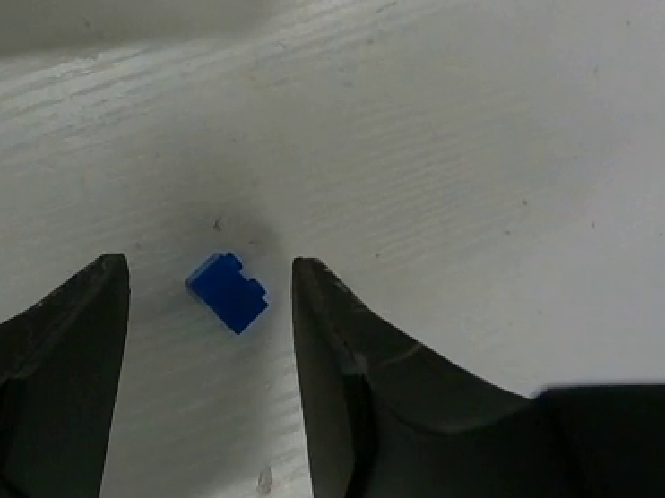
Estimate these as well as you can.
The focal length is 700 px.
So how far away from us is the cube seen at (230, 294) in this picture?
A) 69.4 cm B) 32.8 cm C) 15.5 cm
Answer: C) 15.5 cm
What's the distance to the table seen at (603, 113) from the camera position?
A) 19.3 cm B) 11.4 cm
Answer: A) 19.3 cm
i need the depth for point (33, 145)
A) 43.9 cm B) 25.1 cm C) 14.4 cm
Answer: C) 14.4 cm
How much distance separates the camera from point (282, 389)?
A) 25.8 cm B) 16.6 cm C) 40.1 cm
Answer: B) 16.6 cm
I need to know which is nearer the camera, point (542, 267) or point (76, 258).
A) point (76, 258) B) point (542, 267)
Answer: A) point (76, 258)
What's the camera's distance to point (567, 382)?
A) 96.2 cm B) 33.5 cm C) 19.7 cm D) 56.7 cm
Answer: C) 19.7 cm
